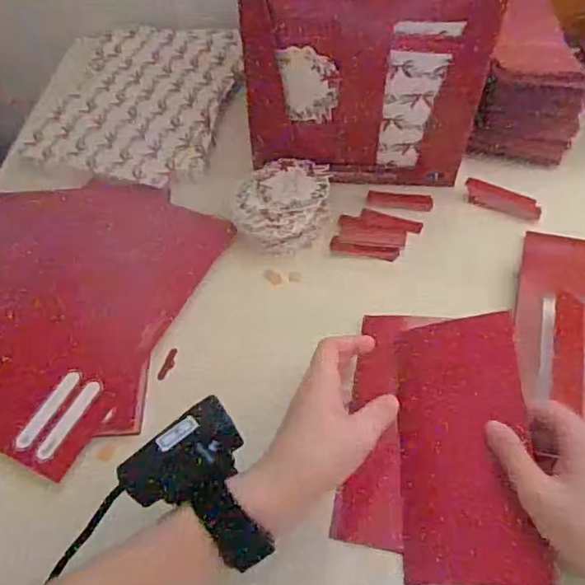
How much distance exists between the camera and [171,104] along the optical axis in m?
0.62

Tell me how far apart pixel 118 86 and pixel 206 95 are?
0.11m

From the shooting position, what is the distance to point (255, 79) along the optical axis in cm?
47.9

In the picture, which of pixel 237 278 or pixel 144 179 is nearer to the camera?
pixel 237 278

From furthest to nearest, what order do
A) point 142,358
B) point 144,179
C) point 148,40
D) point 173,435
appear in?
point 148,40 → point 144,179 → point 142,358 → point 173,435

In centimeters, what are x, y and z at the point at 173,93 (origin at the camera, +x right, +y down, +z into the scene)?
(-13.5, -22.6, 63.6)

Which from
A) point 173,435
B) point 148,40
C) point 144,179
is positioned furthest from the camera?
point 148,40

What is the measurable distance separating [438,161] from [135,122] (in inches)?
12.69

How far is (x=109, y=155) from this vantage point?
57.1 cm

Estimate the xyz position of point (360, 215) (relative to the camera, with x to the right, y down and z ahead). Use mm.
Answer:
(65, -74, 538)

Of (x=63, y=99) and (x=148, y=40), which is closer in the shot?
(x=63, y=99)

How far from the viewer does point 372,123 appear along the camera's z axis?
19.77 inches

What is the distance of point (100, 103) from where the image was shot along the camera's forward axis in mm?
626

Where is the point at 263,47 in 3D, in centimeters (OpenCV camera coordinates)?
(-2.4, -19.9, 45.3)

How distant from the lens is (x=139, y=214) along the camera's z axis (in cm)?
51.2

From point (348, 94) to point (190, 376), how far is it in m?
0.27

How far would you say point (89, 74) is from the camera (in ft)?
2.17

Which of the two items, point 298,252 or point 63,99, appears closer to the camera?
point 298,252

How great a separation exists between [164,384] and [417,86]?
323 mm

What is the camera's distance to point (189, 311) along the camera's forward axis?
47.3 cm

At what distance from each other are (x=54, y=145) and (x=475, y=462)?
0.50 metres

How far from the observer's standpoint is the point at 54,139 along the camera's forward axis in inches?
23.15

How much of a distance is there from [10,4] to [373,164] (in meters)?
0.47
